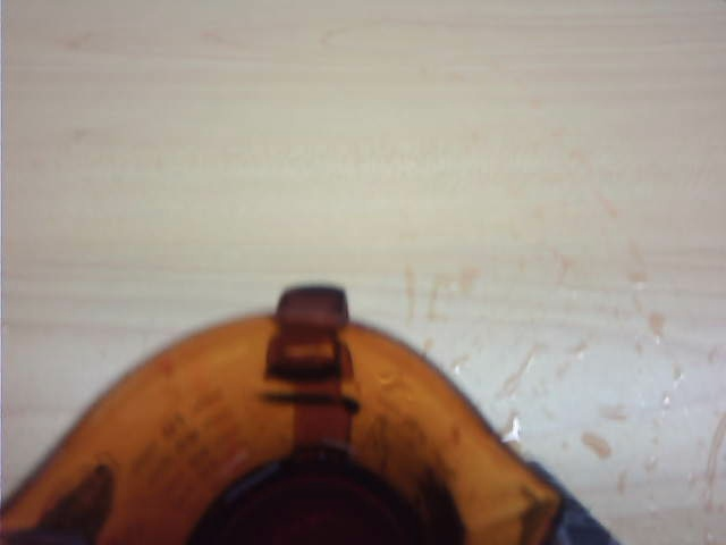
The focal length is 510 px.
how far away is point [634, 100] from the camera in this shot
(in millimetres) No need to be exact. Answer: Approximately 221 millimeters.
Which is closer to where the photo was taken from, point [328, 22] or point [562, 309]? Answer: Point [562, 309].
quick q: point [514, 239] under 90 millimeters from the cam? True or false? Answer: False.
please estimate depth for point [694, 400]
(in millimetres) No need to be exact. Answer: Approximately 134 millimeters.
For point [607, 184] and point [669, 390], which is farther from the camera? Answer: Point [607, 184].
